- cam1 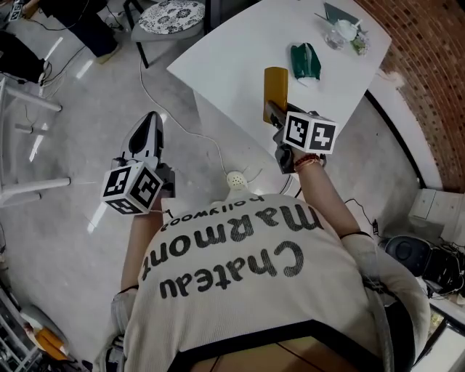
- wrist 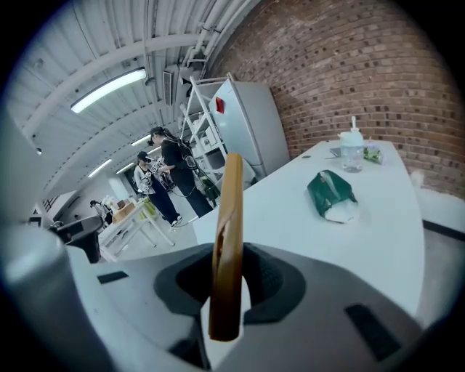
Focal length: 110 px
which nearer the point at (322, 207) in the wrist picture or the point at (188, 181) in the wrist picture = the point at (322, 207) in the wrist picture
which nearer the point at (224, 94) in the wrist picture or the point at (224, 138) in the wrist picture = the point at (224, 94) in the wrist picture
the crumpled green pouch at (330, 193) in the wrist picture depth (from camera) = 19cm
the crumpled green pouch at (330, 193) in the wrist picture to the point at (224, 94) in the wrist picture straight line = 116cm
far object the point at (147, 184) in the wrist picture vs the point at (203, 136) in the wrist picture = the point at (203, 136) in the wrist picture
